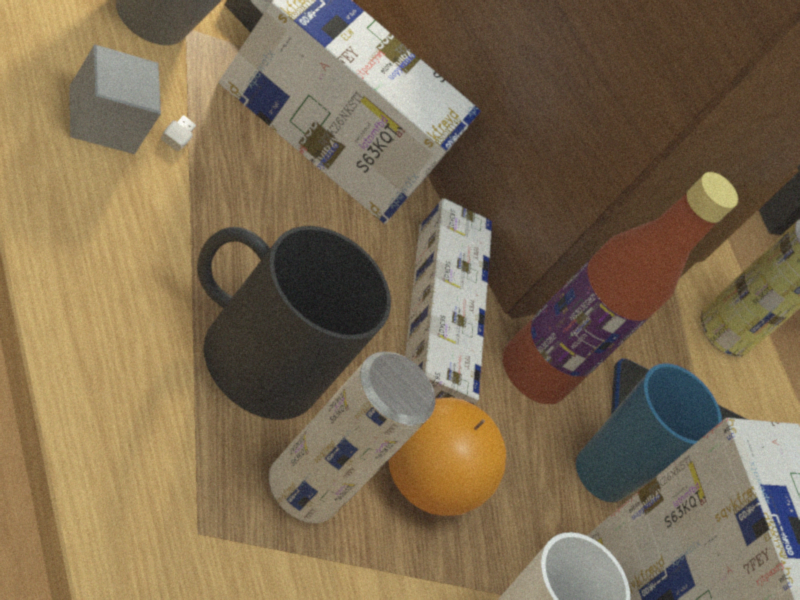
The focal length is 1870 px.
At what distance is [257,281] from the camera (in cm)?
121.2

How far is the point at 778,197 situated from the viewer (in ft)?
10.888

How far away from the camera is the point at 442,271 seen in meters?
1.379

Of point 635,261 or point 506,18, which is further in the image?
point 506,18

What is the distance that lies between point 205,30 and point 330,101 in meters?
0.135

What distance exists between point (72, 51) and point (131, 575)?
427 millimetres

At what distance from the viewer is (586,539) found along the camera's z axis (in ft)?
3.947

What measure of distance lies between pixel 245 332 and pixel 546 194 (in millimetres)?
290

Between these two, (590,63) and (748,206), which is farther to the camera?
(748,206)

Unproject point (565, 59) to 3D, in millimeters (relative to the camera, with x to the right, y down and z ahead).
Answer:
(121, -175, 1364)

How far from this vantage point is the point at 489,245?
142.3 cm

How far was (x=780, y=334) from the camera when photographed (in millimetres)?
3184

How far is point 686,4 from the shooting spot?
1.274 meters

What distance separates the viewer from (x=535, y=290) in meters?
1.421

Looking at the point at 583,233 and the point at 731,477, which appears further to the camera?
the point at 583,233

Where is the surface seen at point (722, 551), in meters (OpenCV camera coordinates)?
(0.200, 0.156, 1.159)

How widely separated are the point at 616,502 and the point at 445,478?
202mm
